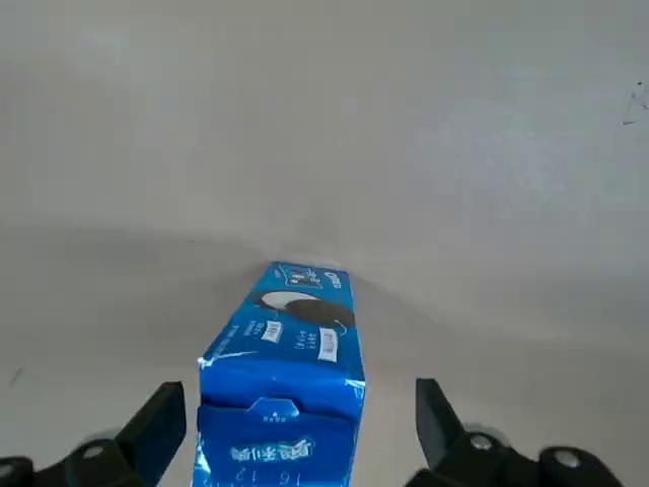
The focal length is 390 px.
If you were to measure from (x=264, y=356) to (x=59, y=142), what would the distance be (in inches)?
10.75

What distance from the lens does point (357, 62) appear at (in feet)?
0.95

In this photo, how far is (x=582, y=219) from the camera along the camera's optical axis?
11.80 inches

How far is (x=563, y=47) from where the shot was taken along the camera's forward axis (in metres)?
0.28

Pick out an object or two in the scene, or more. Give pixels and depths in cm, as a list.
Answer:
- blue cookie box [288,355]: 14.8 cm

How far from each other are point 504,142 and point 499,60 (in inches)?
2.35

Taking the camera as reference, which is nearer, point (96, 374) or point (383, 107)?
point (383, 107)

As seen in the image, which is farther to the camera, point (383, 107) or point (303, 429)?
point (383, 107)

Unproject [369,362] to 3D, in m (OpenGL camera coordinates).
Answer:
(0.036, -0.095, -0.319)

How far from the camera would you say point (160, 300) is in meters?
0.32

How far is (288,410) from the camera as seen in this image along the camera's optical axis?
5.45 inches

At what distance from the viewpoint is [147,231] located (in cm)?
31.0

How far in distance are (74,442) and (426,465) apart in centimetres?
30.2

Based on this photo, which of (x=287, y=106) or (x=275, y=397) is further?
(x=287, y=106)

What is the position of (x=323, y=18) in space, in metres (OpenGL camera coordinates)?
(-0.001, 0.167, -0.287)

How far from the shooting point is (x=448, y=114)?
293 mm

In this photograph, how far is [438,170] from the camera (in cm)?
29.8

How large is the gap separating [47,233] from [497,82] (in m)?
0.37
